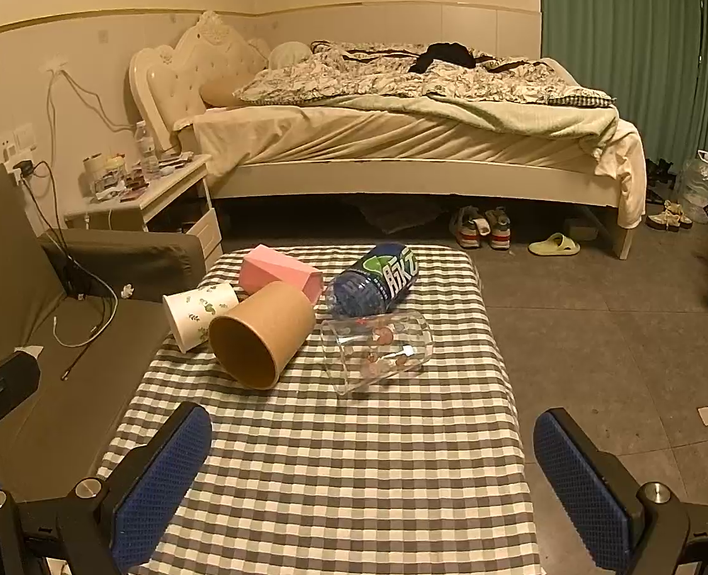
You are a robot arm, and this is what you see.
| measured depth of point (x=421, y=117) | 4 feet |
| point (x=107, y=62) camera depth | 4 feet |
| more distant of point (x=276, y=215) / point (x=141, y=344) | Point (x=276, y=215) |
